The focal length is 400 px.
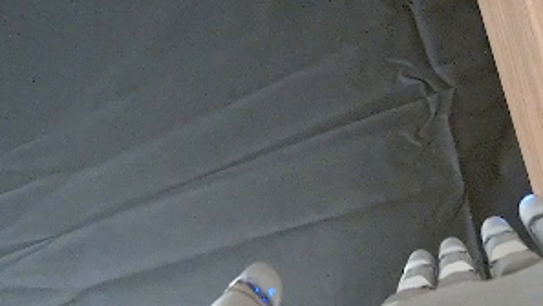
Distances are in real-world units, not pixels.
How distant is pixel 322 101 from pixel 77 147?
37.9 cm

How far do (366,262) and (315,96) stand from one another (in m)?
0.19

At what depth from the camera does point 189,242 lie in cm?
53.3

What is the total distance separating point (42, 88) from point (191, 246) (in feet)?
1.19

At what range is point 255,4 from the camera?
55.5 centimetres

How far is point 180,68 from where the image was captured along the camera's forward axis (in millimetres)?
599

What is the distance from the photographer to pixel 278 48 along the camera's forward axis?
0.53 meters

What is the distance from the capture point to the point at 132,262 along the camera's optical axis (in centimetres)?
57.3

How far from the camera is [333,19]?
1.624 feet

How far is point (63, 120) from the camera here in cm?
69.2

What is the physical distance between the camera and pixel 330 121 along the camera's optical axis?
1.533 ft

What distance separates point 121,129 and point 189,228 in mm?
177

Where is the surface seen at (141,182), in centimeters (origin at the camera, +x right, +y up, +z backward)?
(-16.3, -3.9, -59.8)

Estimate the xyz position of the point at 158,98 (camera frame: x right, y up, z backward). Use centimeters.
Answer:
(-14.2, 6.5, -60.9)

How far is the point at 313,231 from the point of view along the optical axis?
447 mm

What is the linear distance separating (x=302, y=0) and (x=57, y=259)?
1.532ft

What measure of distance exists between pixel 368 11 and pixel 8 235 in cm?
60.7

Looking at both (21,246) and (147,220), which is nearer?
(147,220)

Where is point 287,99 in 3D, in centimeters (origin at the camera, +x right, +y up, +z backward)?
(2.4, 5.8, -50.5)
